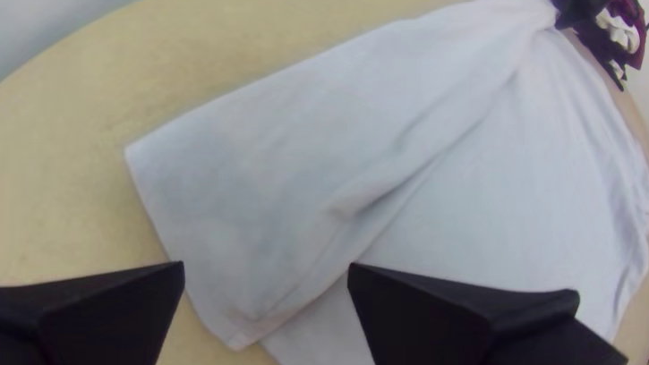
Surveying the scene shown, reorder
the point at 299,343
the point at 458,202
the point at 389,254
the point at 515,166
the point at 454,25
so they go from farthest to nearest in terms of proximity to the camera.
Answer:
the point at 454,25, the point at 515,166, the point at 458,202, the point at 389,254, the point at 299,343

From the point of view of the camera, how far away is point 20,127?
0.15 m

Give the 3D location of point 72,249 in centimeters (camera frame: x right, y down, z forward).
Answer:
(-14.5, 3.9, 13.2)

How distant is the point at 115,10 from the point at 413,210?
0.31 meters

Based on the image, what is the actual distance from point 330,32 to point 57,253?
255 millimetres

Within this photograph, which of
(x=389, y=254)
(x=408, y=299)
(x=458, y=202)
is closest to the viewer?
(x=408, y=299)

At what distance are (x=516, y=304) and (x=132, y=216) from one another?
178mm

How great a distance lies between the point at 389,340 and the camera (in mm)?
83

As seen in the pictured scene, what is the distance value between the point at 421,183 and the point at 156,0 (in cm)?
27.4

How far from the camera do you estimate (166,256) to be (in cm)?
14.5

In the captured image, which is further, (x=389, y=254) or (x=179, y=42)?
(x=179, y=42)

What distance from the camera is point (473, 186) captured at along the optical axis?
0.20 meters

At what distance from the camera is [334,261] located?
157mm

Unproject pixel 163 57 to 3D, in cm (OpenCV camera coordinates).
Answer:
(-11.6, -9.6, 19.4)

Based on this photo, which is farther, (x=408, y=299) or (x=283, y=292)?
(x=283, y=292)

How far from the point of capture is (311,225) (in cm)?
15.6

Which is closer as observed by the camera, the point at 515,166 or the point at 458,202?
the point at 458,202

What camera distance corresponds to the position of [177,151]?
0.506 feet

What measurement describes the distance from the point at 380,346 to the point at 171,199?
0.12m

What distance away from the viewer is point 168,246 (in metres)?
0.14

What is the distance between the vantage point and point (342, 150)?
189mm

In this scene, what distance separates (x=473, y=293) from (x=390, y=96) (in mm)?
172

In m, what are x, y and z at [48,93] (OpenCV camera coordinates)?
(-0.214, -0.076, 0.165)
